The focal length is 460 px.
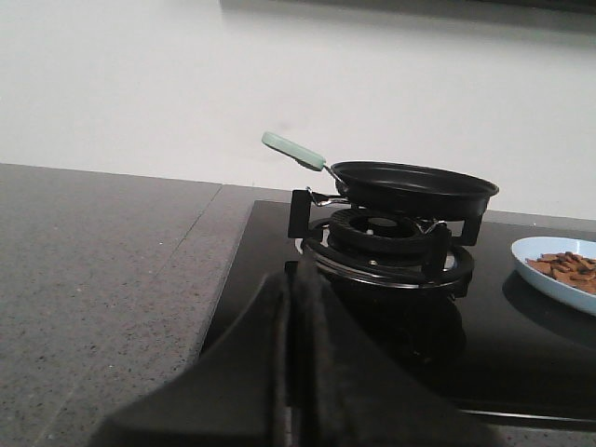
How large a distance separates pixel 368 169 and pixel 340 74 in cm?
23.0

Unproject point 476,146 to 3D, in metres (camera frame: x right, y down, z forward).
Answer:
(0.284, -0.090, 0.734)

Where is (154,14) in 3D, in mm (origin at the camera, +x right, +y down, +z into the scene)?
(-215, -279, 683)

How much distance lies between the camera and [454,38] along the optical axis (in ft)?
2.26

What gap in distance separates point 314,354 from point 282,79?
26.06 inches

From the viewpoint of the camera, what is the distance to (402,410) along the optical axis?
61 mm

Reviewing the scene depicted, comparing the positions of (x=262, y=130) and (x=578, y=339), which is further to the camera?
(x=262, y=130)

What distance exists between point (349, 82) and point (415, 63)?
0.10 m

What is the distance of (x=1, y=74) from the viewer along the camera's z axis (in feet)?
2.32

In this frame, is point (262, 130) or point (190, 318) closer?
point (190, 318)

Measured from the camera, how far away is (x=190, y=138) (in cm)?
73.6

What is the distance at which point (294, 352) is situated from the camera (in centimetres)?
10.3

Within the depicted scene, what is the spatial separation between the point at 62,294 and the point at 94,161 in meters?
0.44

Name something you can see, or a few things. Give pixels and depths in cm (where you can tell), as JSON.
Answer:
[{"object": "plate", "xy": [531, 250], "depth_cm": 52.2}, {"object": "pale green handle", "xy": [293, 150], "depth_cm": 41.2}, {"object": "meat", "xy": [565, 266], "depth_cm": 46.4}, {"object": "hob", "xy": [372, 340]}]

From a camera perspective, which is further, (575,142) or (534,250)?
(575,142)

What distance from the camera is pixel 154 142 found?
0.74m

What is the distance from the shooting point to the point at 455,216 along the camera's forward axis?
16.11 inches

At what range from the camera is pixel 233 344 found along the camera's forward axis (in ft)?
0.27
